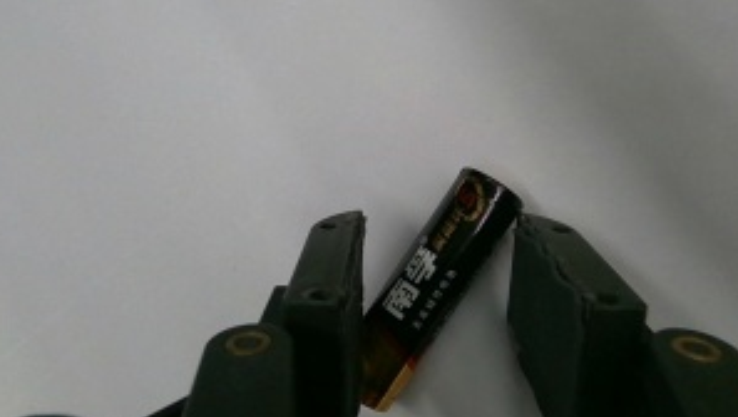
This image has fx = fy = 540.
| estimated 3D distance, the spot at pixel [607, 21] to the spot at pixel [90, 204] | 4.9 inches |
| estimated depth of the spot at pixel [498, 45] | 4.6 inches |
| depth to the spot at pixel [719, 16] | 4.3 inches |
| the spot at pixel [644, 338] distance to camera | 2.6 inches |
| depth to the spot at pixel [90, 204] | 5.2 inches |
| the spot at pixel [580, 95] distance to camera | 4.4 inches |
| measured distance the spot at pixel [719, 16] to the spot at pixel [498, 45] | 1.8 inches |
